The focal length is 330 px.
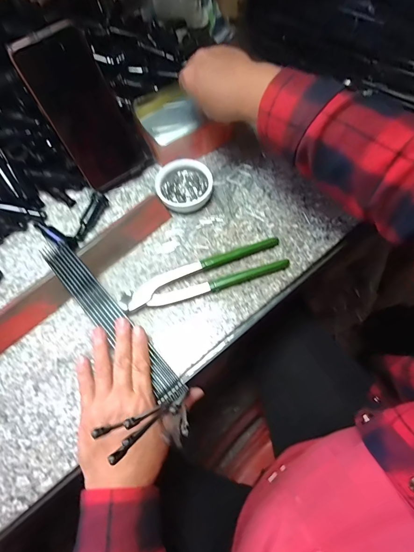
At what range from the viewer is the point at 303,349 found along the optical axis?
53.4 cm

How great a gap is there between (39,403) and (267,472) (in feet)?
0.988

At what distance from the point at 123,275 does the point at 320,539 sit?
0.313 meters

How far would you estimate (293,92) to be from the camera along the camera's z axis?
30.5 cm

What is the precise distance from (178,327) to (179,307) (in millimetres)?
23

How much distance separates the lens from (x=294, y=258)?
40.0 cm

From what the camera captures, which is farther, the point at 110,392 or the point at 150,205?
the point at 150,205

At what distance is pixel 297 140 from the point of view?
311mm

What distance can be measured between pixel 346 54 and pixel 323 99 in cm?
21.4

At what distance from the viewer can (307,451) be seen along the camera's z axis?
0.414m

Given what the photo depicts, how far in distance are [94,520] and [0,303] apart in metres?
0.263

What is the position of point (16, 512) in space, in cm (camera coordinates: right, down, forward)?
(-17.8, 22.1, 30.8)

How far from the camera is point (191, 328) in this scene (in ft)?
1.220

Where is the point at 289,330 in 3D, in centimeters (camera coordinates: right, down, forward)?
(13.6, 9.0, 54.6)

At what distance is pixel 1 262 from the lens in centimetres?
42.0

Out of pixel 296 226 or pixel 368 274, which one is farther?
pixel 368 274

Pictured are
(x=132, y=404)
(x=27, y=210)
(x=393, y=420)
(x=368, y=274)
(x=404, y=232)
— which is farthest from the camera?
(x=368, y=274)

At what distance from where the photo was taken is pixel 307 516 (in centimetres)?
26.8

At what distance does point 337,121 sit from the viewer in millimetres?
287

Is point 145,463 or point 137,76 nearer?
point 145,463

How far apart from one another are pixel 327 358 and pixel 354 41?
44.6cm

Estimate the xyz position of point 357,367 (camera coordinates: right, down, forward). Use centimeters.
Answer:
(23.4, 14.3, 51.1)

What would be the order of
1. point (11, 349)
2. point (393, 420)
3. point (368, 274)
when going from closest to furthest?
point (393, 420) → point (11, 349) → point (368, 274)
